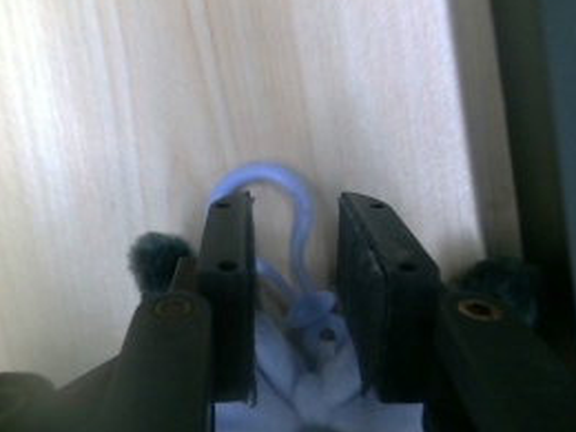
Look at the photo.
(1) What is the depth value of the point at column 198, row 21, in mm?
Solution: 122
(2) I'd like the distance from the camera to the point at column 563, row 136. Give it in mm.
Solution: 116
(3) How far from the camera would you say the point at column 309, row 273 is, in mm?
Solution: 112
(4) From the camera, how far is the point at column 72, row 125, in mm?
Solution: 130
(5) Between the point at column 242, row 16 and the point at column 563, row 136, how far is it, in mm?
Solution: 82
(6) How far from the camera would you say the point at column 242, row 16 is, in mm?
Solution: 120
